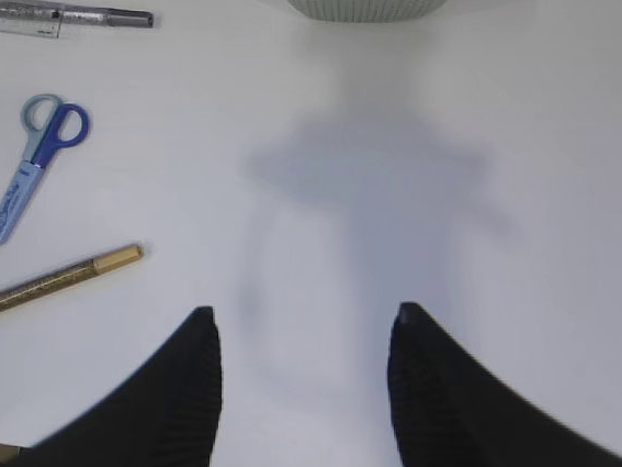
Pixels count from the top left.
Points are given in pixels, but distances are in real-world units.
| distance the spot at pixel column 203, row 188 to the spot at pixel column 103, row 359 | 0.15 metres |
| front-most of the spot at pixel column 78, row 345, the spot at pixel column 188, row 335 | the spot at pixel column 188, row 335 |
| sensor-to-spot at pixel column 85, row 65 distance | 0.42 metres |
| direct distance the spot at pixel column 85, row 65–the spot at pixel column 78, row 345 | 0.22 metres |
| the spot at pixel column 95, row 70 distance to camera | 0.42 metres |
| the spot at pixel column 103, row 359 depth value | 0.40 metres |
| line length the spot at pixel column 95, row 70 to the spot at pixel column 188, row 335 | 0.38 metres |
